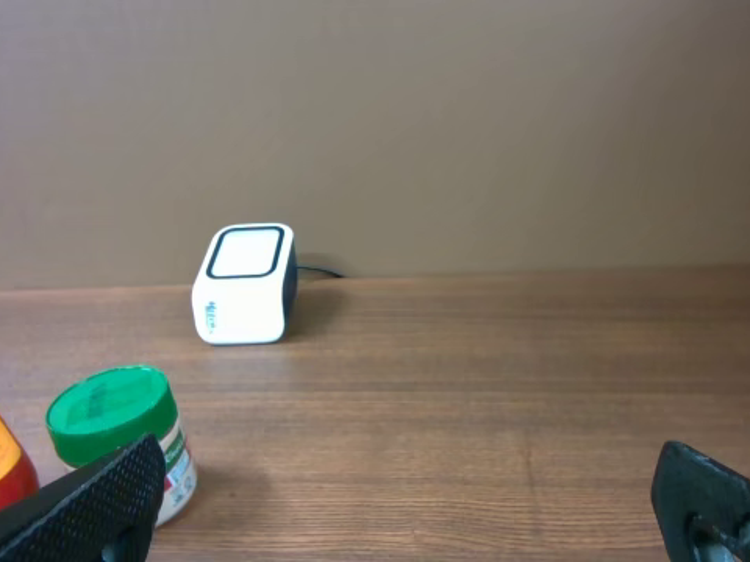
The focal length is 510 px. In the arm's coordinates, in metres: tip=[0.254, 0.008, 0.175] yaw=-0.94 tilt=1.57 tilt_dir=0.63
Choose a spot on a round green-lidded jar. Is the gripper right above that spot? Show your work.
Round green-lidded jar: at (117, 406)
Going straight down, the gripper lands: below the image
Gap right in the image ≈ -0.173 m
Gap up in the image ≈ 0.158 m
Image right, in the arm's axes = (cos(yaw), sin(yaw)) = (cos(-0.94), sin(-0.94)) = (0.590, -0.808)
Image up, in the arm's axes = (-sin(yaw), cos(yaw)) = (0.808, 0.590)
Move = gap right · image right + gap up · image up = -0.173 · (0.590, -0.808) + 0.158 · (0.808, 0.590) = (0.026, 0.233) m
New position = tip + move = (0.254, 0.008) + (0.026, 0.233) = (0.280, 0.241) m
Length of the move = √(0.026² + 0.233²) = 0.234 m
Lined up (within 0.02 m)? 0.234 ≥ 0.02, so no
